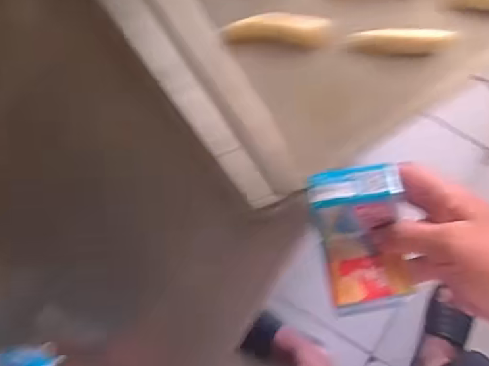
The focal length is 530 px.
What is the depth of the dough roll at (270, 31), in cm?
52.2
